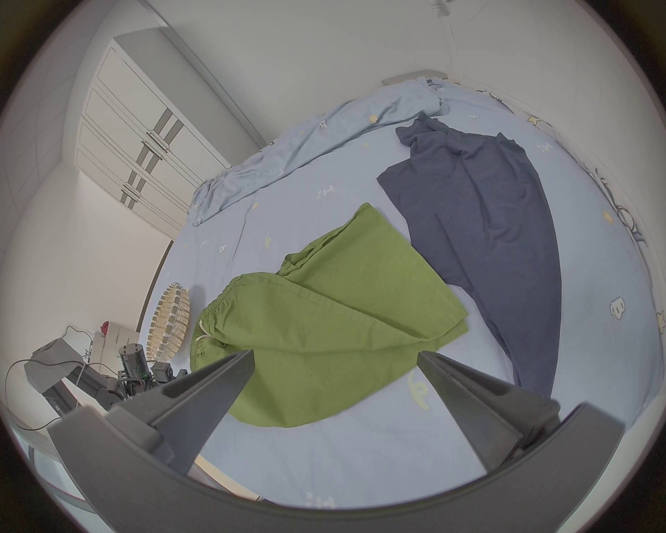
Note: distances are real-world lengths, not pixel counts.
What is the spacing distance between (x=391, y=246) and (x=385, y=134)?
1.458 ft

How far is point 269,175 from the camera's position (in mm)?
644

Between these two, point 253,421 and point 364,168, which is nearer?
point 253,421

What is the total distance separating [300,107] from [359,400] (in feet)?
5.789

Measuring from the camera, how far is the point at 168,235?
1719mm

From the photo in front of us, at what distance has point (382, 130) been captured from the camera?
499 millimetres

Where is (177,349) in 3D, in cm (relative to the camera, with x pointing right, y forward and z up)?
(-44.9, 39.1, -23.9)

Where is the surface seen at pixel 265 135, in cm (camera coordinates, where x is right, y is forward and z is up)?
(-60.4, 135.1, 118.7)

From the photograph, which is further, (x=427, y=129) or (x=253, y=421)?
(x=427, y=129)

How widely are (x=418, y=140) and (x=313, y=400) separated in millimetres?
564

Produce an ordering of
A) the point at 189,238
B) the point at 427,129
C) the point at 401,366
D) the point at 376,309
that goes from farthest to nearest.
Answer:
1. the point at 189,238
2. the point at 427,129
3. the point at 376,309
4. the point at 401,366

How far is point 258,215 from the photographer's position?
0.553 m

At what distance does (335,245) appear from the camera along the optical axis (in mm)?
329

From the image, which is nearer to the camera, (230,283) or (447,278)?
(447,278)

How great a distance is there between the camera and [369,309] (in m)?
0.252

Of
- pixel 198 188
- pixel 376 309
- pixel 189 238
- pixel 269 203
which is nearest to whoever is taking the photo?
pixel 376 309

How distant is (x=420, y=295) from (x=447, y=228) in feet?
0.396

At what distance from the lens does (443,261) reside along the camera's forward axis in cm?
23.6

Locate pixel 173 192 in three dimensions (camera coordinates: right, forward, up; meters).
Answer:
(-1.446, 1.230, 0.675)

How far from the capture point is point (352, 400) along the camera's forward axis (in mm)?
205

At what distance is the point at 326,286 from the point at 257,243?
0.282 meters

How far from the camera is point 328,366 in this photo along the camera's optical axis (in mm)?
240

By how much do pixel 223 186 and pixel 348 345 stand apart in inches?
39.25
